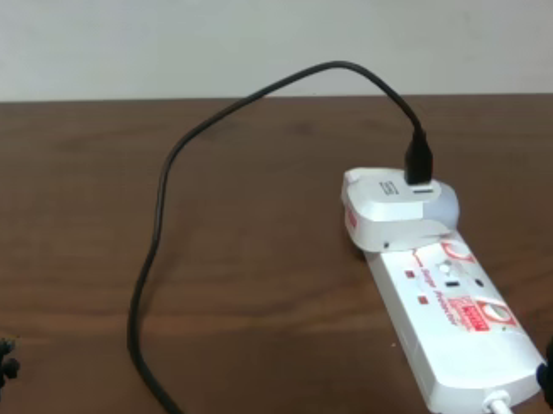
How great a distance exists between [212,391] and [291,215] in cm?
16.7

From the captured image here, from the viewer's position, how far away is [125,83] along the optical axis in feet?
1.904

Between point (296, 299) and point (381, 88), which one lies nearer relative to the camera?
point (296, 299)

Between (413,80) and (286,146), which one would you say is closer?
(286,146)

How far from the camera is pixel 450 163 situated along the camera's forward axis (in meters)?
0.502

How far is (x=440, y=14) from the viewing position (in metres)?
0.580

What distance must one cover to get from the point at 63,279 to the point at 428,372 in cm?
23.0

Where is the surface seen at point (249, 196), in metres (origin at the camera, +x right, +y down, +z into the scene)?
(-0.022, -0.009, 0.446)

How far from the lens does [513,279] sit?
1.228 ft

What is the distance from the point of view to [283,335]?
32.6 centimetres

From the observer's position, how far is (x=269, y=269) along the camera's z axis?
374mm

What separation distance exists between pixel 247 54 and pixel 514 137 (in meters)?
0.285

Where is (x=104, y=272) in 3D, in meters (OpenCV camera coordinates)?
(-0.114, 0.043, 0.364)

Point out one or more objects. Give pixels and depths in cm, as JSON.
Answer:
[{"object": "charger", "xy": [161, 213], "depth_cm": 41.2}, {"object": "white adapter", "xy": [391, 205], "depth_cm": 34.5}, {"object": "socket", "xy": [443, 305], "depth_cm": 31.7}]

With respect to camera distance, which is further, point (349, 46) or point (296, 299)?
point (349, 46)

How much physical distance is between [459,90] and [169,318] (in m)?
0.453

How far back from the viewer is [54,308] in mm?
336

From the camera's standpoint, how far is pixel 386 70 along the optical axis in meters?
0.608
